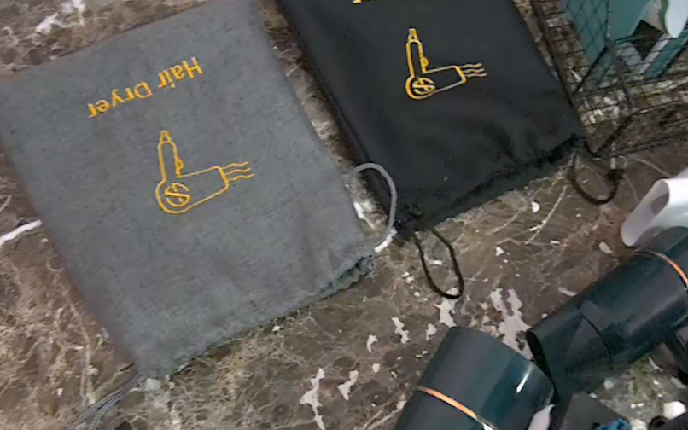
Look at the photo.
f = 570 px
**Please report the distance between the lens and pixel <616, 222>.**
48.0cm

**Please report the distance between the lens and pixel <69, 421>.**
38.9cm

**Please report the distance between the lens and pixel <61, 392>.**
39.6cm

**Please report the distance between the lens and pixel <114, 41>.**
49.2cm

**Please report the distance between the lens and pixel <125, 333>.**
39.0cm

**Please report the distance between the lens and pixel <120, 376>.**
40.2cm

